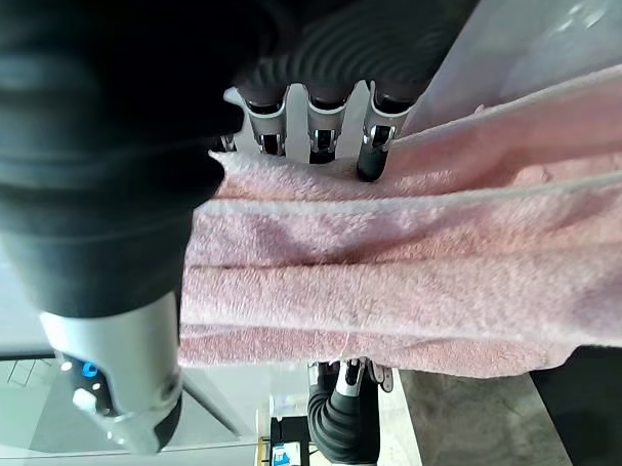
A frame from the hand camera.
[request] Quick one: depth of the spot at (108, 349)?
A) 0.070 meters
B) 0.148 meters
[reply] A
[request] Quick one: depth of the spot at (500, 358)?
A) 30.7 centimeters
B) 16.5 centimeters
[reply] B
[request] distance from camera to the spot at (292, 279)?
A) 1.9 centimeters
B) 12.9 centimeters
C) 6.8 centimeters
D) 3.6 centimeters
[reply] B
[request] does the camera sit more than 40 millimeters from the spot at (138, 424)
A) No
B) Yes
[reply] B
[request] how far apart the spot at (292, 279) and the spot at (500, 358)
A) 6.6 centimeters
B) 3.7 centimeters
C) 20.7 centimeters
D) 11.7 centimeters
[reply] D
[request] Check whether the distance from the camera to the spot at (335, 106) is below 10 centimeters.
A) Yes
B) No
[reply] B
